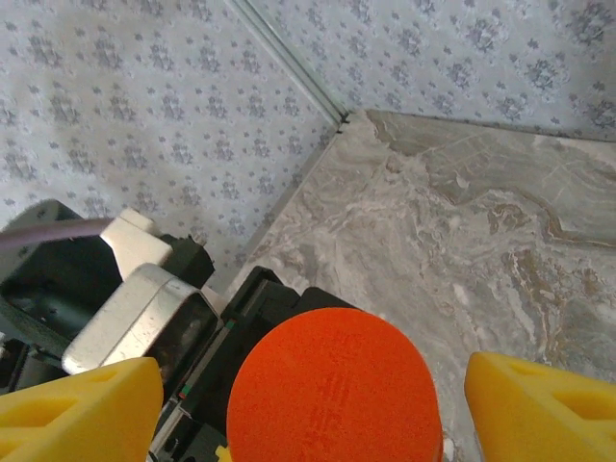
1. Please report the left/right offset of the round orange cap near <332, 380> from the gripper. No need to be exact.
Right 5 millimetres
